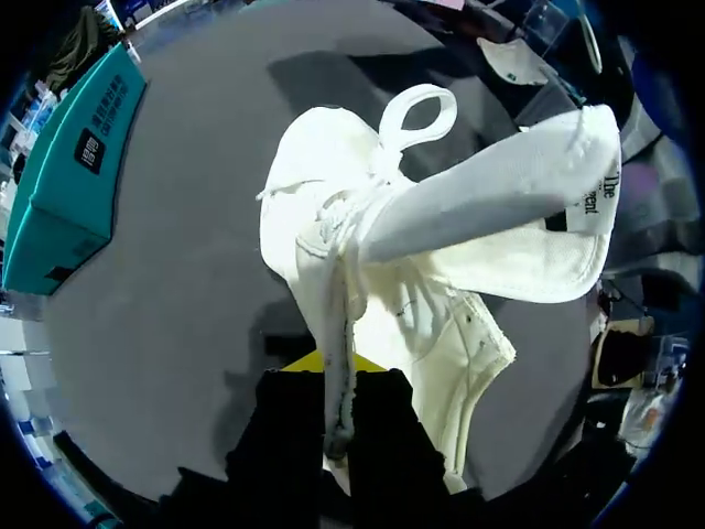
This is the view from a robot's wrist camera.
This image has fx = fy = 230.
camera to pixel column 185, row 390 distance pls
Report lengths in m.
About 0.166 m

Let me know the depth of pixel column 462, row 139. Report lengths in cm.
About 23.0 cm

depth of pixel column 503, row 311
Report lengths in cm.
About 19.7 cm

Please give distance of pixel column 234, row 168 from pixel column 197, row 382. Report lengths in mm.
About 217 mm

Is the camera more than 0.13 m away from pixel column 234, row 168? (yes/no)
Yes

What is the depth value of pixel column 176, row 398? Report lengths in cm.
About 16.3 cm

